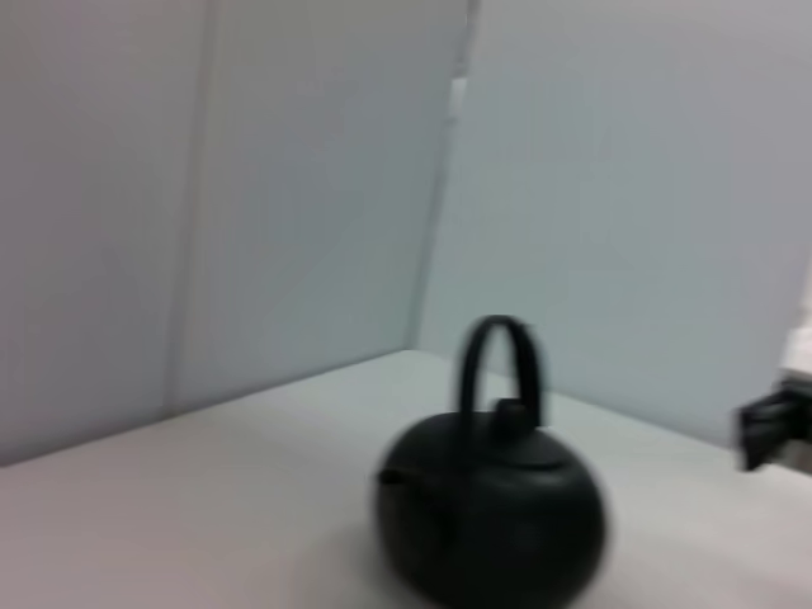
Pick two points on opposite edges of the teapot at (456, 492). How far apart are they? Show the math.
Actual size ≈ 11.3 cm
Endpoints: (377, 527), (564, 445)
Size in the image = √((564 − 377)² + (527 − 445)²) = 204 px
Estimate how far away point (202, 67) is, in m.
0.544
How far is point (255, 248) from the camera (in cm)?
64.4
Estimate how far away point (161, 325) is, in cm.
57.4
